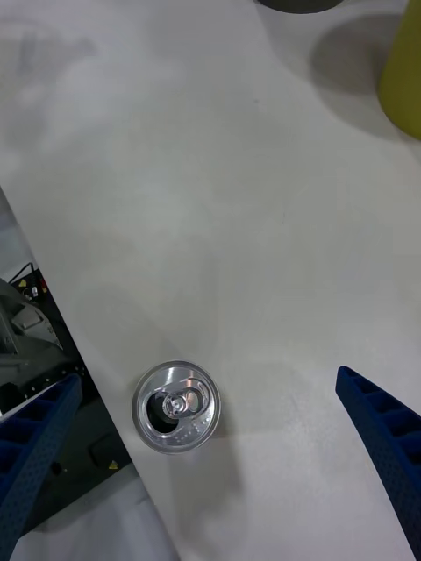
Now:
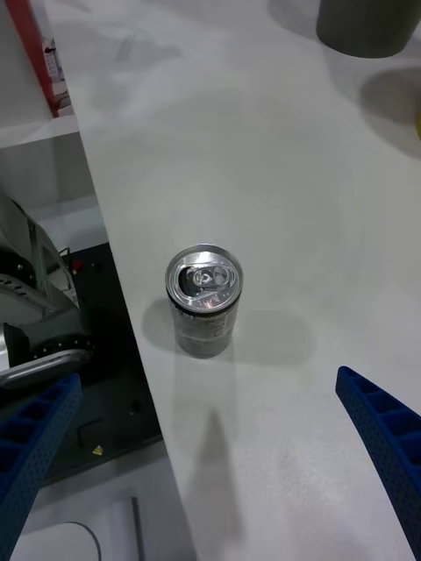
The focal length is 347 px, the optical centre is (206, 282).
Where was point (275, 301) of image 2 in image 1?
[259, 353]
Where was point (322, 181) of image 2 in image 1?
[285, 188]
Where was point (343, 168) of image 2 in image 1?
[306, 167]
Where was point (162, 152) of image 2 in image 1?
[100, 190]
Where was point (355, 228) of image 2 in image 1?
[330, 242]
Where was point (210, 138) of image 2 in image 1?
[150, 159]
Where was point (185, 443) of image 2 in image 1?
[195, 541]
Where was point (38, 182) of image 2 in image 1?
out of view
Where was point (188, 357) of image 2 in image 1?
hidden
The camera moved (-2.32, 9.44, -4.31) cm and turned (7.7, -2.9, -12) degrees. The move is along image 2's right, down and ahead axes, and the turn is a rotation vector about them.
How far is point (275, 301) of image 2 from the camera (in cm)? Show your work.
Same point in image 1: (259, 353)
Lens distortion: small
With the camera's turn undone = (259, 353) rotated by (-7.7, 2.9, 12) degrees = (258, 416)
Shift in y = 416 - 301 = 115 px
Pixels from centre = 416 - 282 = 134 px
Depth = (focal length * move down - pixels from centre * move ahead) / shift = (347 * 9.44 - 134 * (-4.31)) / 115 = (3275.68 - (-577.54)) / 115 = 3853.22 / 115 = 33.5 cm
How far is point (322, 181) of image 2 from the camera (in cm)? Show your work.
Same point in image 1: (285, 188)
Lens distortion: small
With the camera's turn undone = (285, 188) rotated by (-7.7, 2.9, 12) degrees = (314, 255)
Shift in y = 255 - 181 = 74 px
Pixels from centre = 255 - 282 = -27 px
Depth = (focal length * move down - pixels from centre * move ahead) / shift = (347 * 9.44 - (-27) * (-4.31)) / 74 = (3275.68 - 116.37) / 74 = 3159.31 / 74 = 42.7 cm
